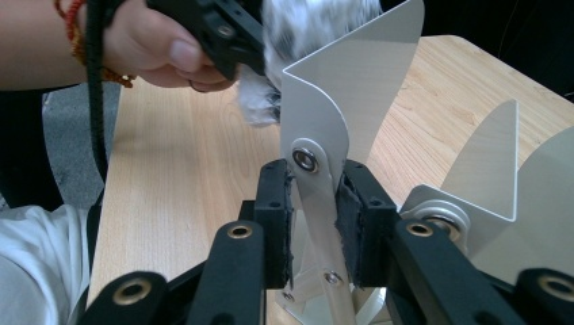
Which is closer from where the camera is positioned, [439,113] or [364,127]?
[364,127]

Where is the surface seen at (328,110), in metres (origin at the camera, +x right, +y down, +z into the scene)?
(0.011, -0.014, 0.078)

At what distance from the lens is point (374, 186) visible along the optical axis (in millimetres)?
83

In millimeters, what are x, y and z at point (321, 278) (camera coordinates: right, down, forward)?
(13, 44, 112)

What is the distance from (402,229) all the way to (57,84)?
1.003 ft

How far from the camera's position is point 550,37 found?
118.8cm

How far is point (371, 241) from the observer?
77mm

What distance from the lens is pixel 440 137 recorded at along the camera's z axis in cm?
34.2

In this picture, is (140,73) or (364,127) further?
(140,73)

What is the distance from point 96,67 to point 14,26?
0.224ft

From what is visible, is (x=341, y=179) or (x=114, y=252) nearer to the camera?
(x=341, y=179)

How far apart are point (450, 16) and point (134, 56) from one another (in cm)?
150.5

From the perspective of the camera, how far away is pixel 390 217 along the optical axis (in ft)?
0.24

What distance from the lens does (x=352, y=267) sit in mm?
84

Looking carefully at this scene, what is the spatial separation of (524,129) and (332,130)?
15.80 inches

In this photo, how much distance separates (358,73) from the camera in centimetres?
14.7

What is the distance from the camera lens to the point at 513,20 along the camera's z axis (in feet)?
3.98
